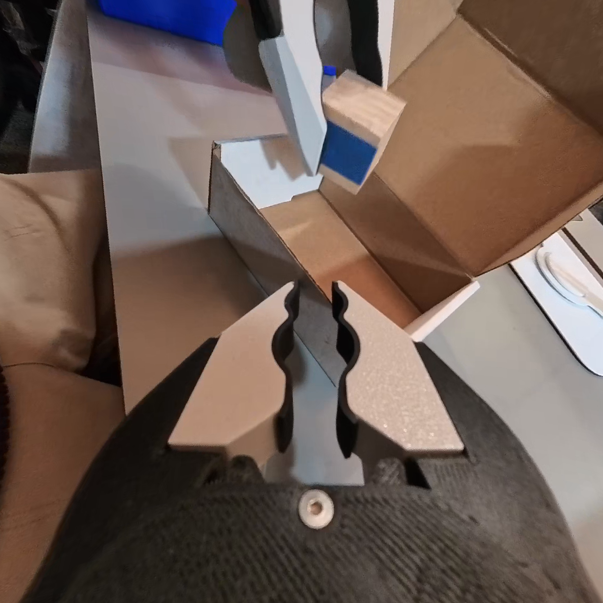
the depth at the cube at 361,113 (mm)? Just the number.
149
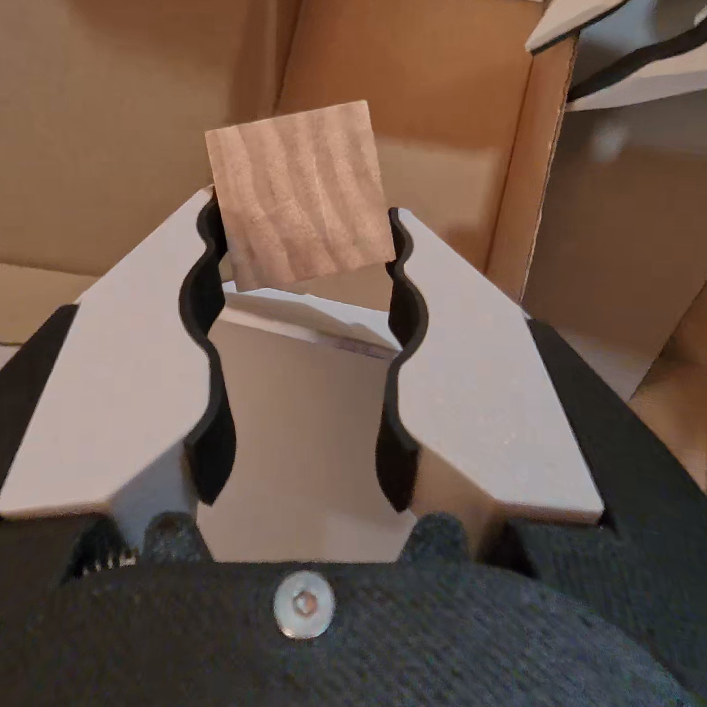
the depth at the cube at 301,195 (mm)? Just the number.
114
